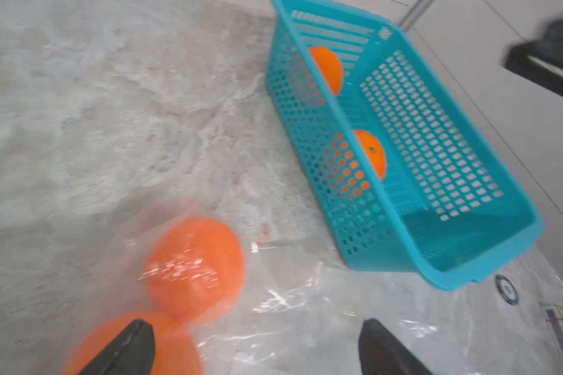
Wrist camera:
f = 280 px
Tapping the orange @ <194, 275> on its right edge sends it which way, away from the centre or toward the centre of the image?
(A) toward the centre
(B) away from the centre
B
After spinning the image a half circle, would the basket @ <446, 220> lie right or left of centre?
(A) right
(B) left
B
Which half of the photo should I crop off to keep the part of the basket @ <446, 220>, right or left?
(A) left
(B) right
A
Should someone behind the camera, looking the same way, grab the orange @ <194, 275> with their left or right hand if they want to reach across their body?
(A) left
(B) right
B
